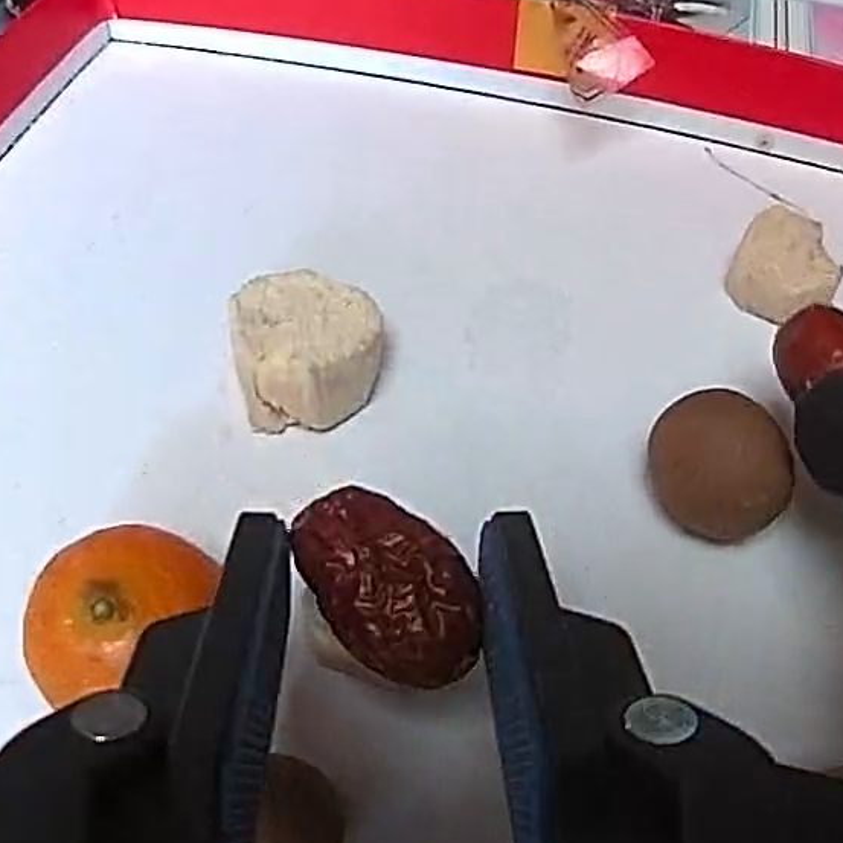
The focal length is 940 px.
Prompt: Estimate the physical length of the wrinkled date located at x=400, y=599 from the picture.
Response: approximately 30mm

Prompt: Give your best guess for how wide the wrinkled date located at x=400, y=599 is.
Response: approximately 19mm

